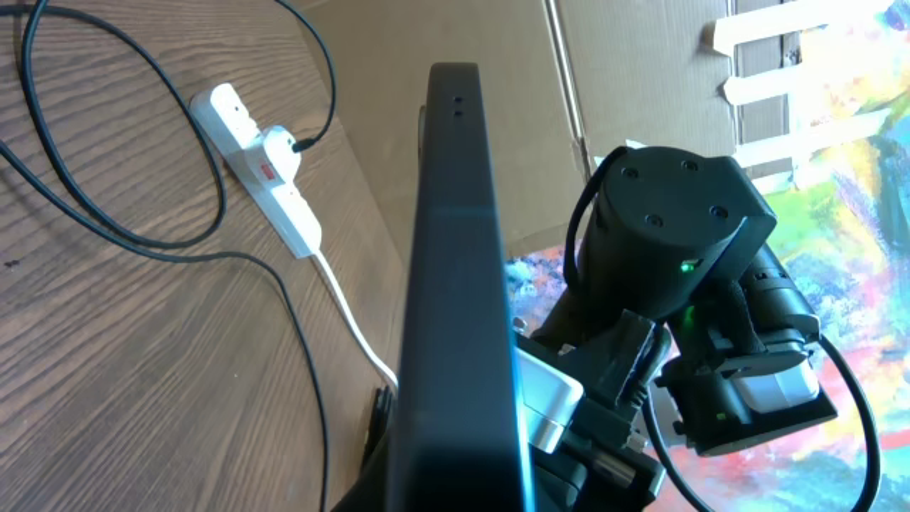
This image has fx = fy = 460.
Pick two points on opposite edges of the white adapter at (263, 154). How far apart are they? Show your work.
Real size ≈ 19.9 cm
Endpoints: (215, 88), (320, 233)
Apparent size = √((320 − 215)² + (233 − 88)²) = 179 px
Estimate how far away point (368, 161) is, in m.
0.95
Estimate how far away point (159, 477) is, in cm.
29.1
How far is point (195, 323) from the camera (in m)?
0.36
